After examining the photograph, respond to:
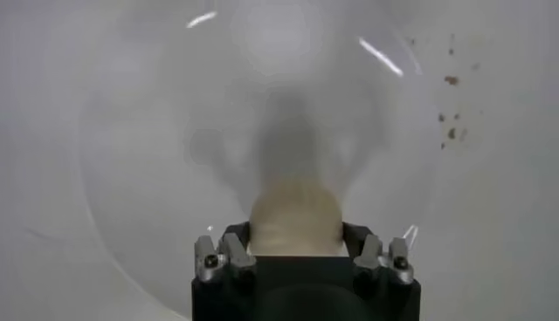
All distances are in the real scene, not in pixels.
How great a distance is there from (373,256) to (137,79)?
0.23 metres

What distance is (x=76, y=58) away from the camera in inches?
9.87

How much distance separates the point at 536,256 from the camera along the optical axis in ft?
1.04

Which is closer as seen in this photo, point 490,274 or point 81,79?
point 81,79

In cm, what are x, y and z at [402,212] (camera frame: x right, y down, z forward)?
(11.5, 4.7, 27.8)

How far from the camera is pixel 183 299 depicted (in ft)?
0.83

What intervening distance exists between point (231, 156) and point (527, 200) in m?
0.32

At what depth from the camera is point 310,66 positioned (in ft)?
0.89

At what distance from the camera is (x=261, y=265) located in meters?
0.16

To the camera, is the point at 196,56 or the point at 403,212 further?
the point at 403,212

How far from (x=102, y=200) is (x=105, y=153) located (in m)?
0.04

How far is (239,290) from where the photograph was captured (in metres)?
0.14

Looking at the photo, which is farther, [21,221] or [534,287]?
[534,287]

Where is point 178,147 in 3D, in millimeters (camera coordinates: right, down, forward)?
(-93, -14, 257)

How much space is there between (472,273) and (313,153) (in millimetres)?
217

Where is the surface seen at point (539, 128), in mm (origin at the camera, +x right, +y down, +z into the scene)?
(282, -39, 316)

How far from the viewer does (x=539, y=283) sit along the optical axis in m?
0.32

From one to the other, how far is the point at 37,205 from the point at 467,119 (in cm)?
41.7

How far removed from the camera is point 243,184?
26.9cm

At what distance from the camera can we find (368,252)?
0.17 meters

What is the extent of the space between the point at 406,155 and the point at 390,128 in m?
0.03
